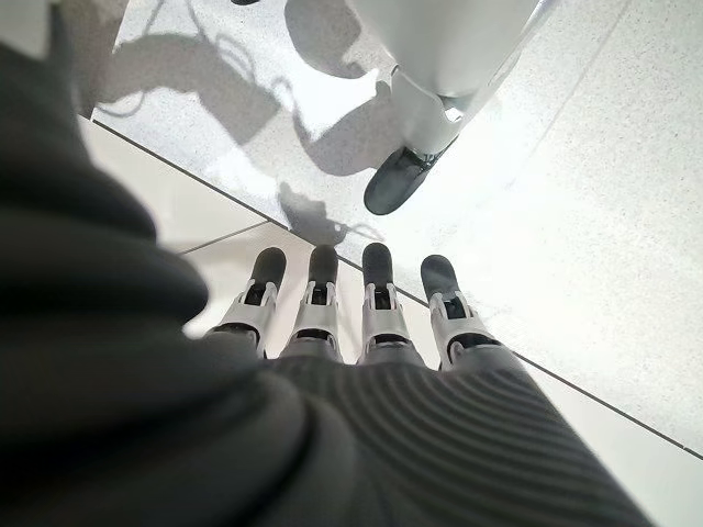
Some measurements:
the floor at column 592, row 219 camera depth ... 20.6 inches.
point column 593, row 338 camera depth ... 21.3 inches.
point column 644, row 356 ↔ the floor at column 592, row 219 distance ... 8.9 inches.
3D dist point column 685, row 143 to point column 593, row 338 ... 12.0 inches.
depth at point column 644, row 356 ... 21.1 inches.
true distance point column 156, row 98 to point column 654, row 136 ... 29.5 inches.
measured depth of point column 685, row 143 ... 19.4 inches.
